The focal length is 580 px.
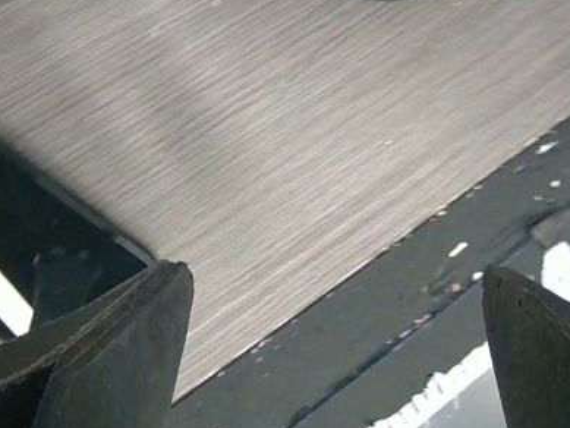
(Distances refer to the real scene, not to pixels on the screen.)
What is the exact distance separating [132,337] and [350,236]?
24.4 cm

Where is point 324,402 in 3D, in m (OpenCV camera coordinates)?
(0.025, 0.118, 0.364)

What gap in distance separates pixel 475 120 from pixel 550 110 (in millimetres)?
61

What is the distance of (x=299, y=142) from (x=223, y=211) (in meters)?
0.06

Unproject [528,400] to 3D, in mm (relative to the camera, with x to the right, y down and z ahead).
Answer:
(48, 37, 108)

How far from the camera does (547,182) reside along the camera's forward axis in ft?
1.26

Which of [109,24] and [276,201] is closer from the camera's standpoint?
[109,24]

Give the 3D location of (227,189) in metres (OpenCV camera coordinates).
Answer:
(-0.030, -0.013, 0.317)

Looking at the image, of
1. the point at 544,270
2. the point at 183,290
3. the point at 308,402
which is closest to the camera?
the point at 183,290

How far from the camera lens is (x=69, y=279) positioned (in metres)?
0.29

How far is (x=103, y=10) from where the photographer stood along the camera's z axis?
279mm

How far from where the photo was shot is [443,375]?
0.39 m

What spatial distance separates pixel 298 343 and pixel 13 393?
11.27 inches

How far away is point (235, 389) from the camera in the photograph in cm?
34.5

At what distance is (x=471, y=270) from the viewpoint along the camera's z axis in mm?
380

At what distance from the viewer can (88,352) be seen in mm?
94

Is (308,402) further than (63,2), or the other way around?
(308,402)

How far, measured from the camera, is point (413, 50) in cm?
33.2

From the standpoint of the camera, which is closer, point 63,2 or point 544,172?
point 63,2

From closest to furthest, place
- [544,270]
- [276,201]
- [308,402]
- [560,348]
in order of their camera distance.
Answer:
[560,348], [276,201], [308,402], [544,270]

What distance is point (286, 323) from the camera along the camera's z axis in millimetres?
347

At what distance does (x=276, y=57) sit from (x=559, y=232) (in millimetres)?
238

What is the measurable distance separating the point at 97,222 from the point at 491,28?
255 millimetres
